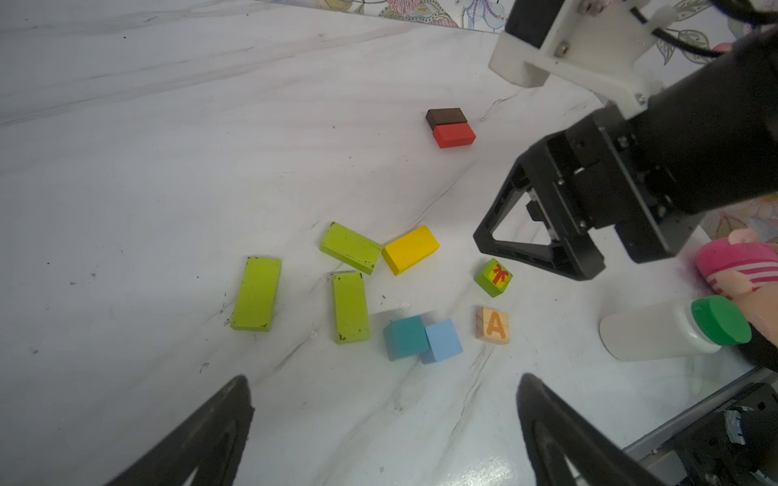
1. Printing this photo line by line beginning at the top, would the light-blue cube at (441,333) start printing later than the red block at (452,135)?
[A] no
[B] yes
[B]
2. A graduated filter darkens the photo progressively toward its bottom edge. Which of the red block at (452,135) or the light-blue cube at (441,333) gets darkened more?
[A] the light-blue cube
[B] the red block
[A]
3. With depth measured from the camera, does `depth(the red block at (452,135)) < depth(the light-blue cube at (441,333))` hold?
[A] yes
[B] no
[B]
